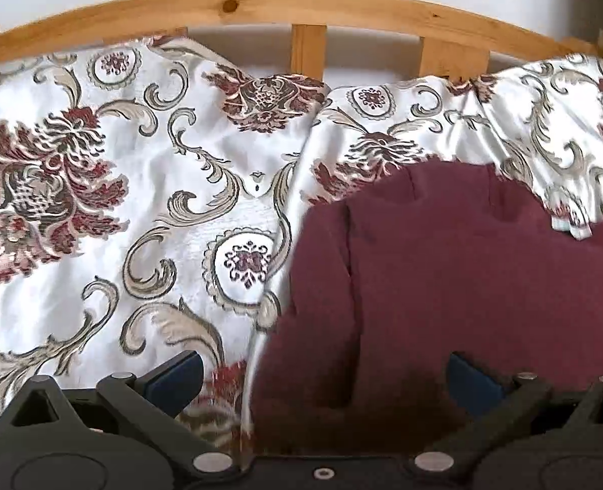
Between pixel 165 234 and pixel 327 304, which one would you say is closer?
pixel 327 304

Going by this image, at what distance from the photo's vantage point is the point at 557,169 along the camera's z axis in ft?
1.151

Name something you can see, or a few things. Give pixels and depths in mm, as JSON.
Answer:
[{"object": "floral bedspread", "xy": [83, 228], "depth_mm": 272}, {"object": "wooden slatted headboard", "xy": [310, 16], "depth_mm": 438}]

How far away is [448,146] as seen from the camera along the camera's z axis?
36.5cm

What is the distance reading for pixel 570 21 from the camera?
502mm

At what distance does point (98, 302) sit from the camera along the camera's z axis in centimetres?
23.2

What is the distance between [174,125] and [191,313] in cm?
24.2

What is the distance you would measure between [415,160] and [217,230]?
0.650 feet

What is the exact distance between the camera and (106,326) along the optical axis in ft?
0.726

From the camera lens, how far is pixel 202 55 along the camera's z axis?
17.09 inches

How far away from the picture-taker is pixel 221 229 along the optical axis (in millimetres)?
291

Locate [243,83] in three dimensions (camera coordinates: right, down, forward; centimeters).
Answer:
(-7.7, -21.0, 45.6)

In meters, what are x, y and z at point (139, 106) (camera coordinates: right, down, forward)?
(-0.179, -0.154, 0.370)

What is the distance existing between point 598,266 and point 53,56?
24.22 inches

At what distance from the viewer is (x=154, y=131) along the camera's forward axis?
0.371 metres

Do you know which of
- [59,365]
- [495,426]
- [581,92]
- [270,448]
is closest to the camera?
[495,426]

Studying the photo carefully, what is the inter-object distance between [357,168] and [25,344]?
31.2cm

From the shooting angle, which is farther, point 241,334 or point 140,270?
point 140,270
